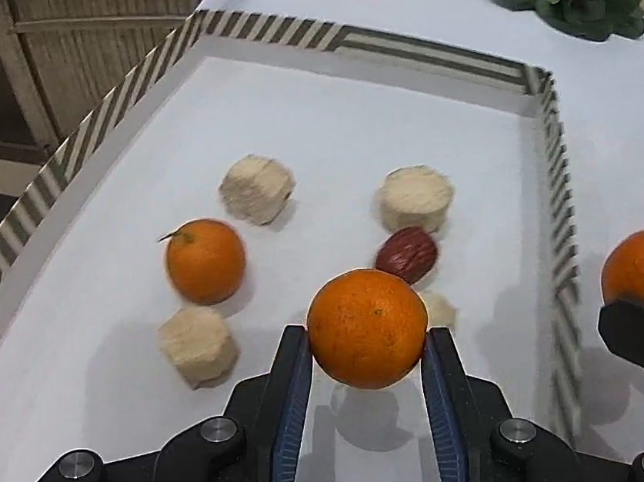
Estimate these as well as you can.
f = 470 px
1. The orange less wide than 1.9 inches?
yes
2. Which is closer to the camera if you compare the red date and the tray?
the red date
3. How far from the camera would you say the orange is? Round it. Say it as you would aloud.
four inches
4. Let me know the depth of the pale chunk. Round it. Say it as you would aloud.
six inches
